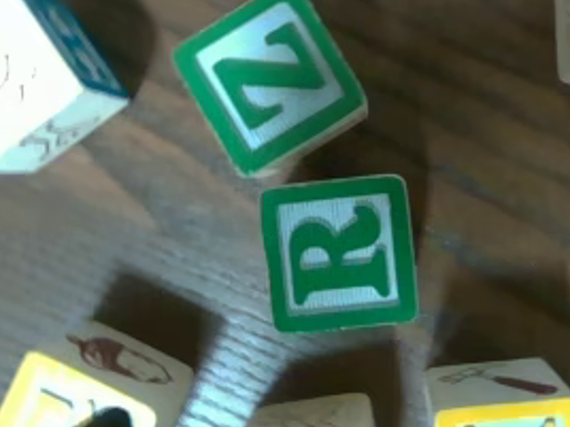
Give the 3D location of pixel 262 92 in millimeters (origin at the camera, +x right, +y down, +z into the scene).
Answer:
(-4, -24, 138)

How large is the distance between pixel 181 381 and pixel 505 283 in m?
0.08

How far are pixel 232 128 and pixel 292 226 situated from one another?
0.02 meters

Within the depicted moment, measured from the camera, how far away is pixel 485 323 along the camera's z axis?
165 mm

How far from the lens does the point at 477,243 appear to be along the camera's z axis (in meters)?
0.16

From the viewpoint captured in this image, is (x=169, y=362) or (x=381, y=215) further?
(x=169, y=362)

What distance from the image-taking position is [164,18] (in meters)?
0.17

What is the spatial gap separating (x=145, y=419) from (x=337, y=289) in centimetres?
4.8

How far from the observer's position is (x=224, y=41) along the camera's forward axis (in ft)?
0.46

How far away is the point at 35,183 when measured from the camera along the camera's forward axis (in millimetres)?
178

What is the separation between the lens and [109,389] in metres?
0.15

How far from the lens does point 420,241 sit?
6.53 inches

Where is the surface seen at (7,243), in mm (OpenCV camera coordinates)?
(-68, 7, 180)

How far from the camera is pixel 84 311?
17.8cm

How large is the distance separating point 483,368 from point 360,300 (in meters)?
0.04

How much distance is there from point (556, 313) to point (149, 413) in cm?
9.6

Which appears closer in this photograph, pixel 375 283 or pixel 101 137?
pixel 375 283

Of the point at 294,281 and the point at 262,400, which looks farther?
the point at 262,400

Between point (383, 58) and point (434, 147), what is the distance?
0.081 ft

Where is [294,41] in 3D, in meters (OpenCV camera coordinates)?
(0.002, -0.034, 0.137)

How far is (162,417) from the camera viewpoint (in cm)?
15.4
